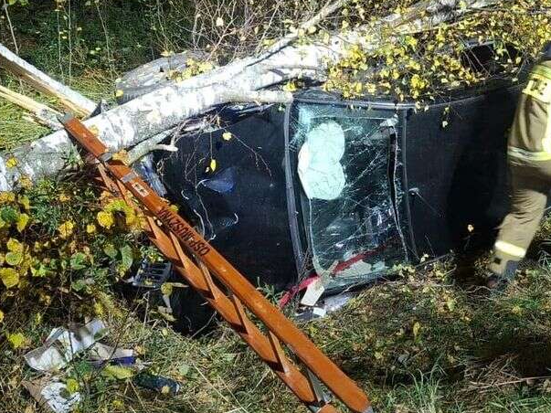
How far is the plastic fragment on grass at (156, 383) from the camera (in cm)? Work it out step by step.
Edge pixels: (133, 377), (179, 389)
Real span ≈ 24.3 cm
Apparent span = √((179 − 133)² + (389 − 377)²) = 48 px
Focal length ≈ 800 px
Distance from the camera = focal length × real span / apparent span = 800 × 24.3 / 48 = 405.0 cm
